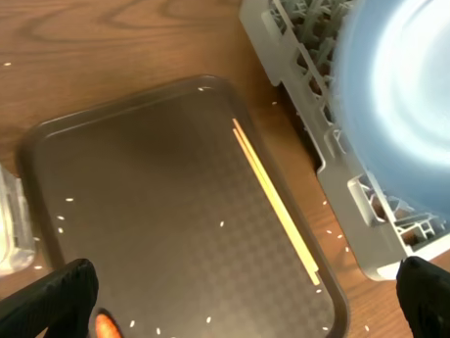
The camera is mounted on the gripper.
how far r the fingers from the black tray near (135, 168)
[cm]

about 35.3 centimetres

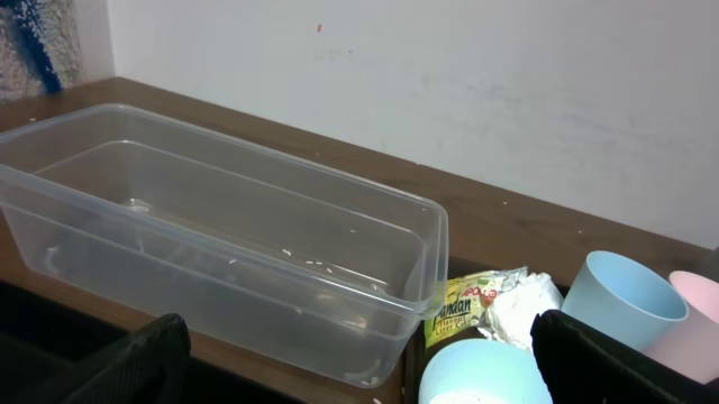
how far r the fingers from the light-blue cup near (615, 302)
[cm]

about 26.3 centimetres

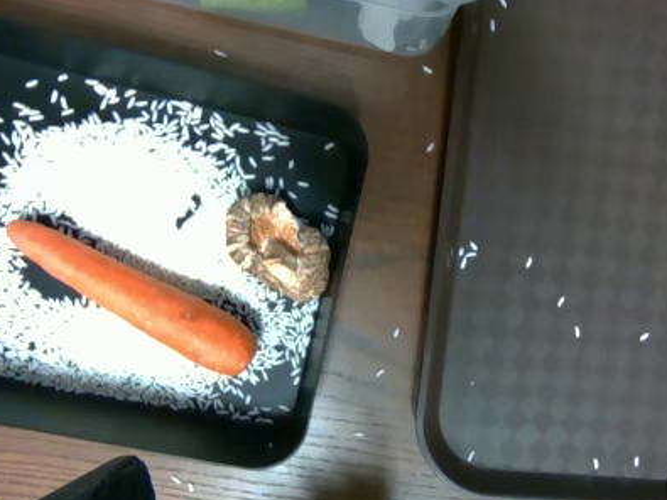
how far r the fingers from the orange carrot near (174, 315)
[cm]

about 21.7 centimetres

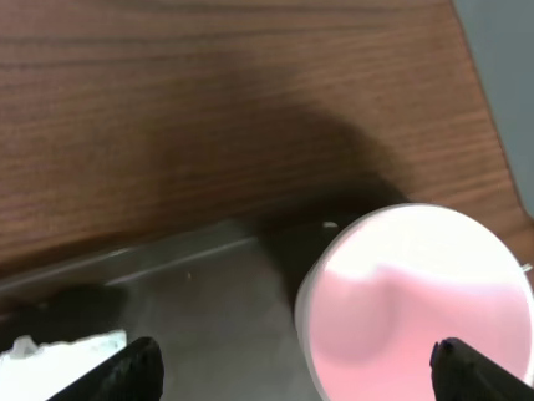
how far r the fingers from the pink cup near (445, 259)
[cm]

about 7.1 centimetres

